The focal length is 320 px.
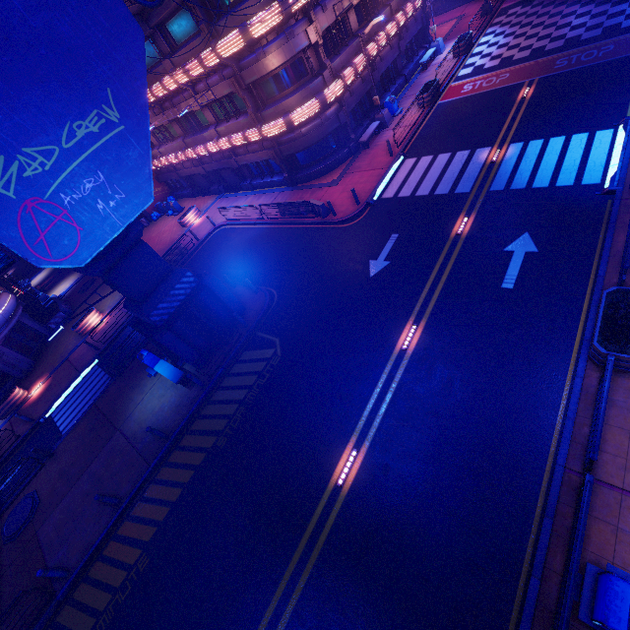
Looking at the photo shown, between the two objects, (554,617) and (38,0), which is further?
(38,0)

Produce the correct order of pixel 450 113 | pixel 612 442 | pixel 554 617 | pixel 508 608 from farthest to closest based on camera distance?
pixel 450 113
pixel 612 442
pixel 508 608
pixel 554 617

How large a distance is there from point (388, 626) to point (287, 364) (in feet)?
28.5

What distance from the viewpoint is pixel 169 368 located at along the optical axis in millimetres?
15828

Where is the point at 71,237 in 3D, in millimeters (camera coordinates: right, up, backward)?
(-7136, 2263, -9227)

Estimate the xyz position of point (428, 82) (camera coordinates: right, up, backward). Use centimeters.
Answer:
(842, 1724, -2333)

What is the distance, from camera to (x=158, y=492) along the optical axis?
12648 millimetres

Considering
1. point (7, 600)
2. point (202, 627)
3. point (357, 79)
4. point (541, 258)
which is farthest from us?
point (357, 79)

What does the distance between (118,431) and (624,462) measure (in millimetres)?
19120

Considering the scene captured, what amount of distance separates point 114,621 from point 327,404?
9.80m

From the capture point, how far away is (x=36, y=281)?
42625mm

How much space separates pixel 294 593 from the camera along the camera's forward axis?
861 cm

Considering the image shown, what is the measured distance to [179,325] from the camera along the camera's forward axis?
48.5 feet

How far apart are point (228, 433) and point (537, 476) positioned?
34.2ft

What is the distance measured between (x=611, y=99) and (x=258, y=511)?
23.6 metres

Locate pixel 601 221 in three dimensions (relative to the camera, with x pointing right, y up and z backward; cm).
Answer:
(1031, 334, -1132)

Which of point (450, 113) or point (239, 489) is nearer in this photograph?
point (239, 489)

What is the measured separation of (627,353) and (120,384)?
72.0 ft

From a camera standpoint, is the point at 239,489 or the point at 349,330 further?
the point at 349,330

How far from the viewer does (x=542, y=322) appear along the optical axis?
33.1ft

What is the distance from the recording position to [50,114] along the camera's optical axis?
27.7 ft

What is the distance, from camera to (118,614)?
1038cm

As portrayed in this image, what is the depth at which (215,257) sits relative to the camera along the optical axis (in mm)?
23438
